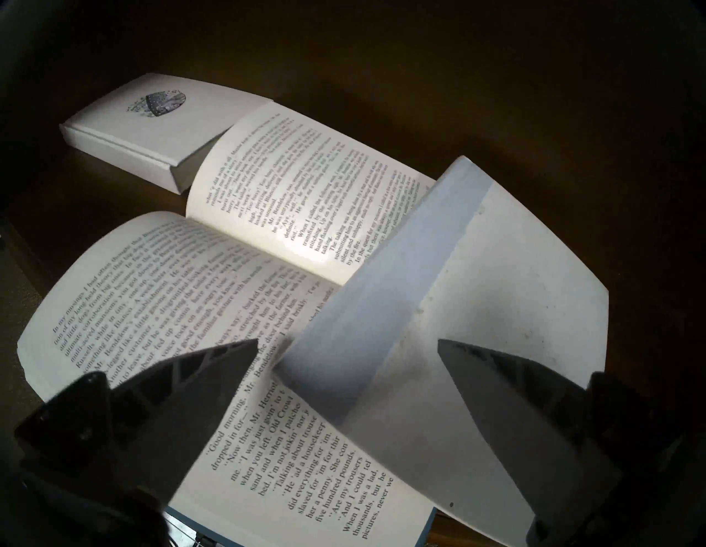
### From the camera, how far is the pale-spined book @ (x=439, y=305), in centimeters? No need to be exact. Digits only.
15

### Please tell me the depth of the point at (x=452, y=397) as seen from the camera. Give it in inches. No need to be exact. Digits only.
5

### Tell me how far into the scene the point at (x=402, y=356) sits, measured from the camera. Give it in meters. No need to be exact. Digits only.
0.13

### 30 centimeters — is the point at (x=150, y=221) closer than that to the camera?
Yes.

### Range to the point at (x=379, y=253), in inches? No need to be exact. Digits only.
6

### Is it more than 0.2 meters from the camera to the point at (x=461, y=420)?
No.

